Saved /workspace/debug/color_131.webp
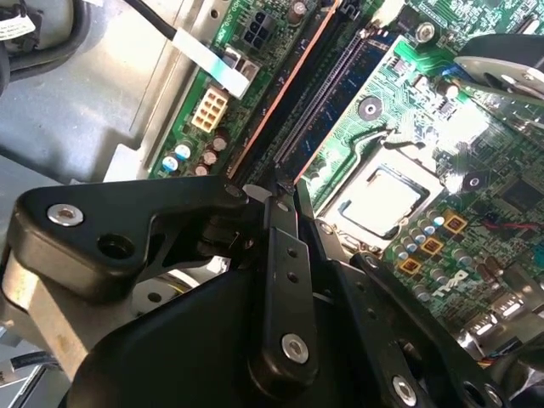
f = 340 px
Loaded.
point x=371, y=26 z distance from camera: 5.4 inches
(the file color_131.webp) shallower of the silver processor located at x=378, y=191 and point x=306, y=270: point x=306, y=270
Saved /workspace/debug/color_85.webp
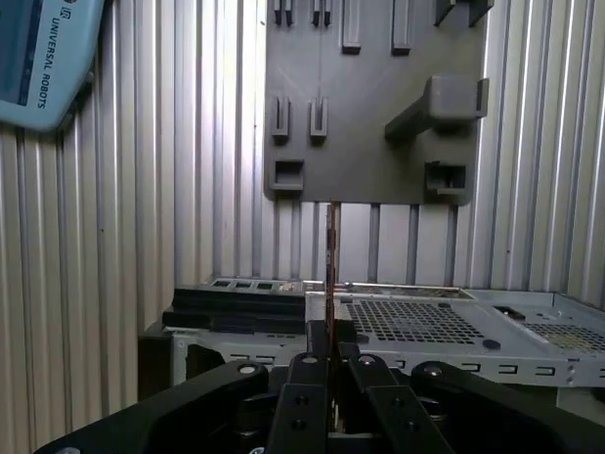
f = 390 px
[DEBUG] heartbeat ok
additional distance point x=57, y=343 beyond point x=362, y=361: 10.9 inches
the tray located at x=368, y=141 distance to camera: 14.8 inches
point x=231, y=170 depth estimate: 15.1 inches
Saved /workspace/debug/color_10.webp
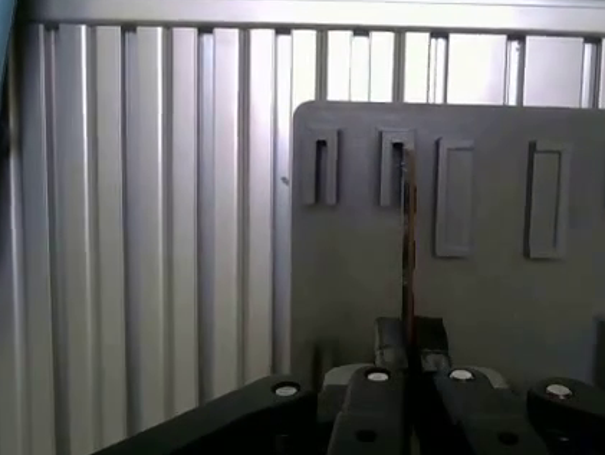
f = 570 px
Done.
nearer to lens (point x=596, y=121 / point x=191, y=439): point x=191, y=439
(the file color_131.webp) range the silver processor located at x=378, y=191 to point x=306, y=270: 4.3 inches
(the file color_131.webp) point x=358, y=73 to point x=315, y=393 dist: 5.2 inches
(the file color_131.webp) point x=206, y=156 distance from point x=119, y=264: 4.1 inches
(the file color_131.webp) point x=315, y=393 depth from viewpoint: 2.5 inches
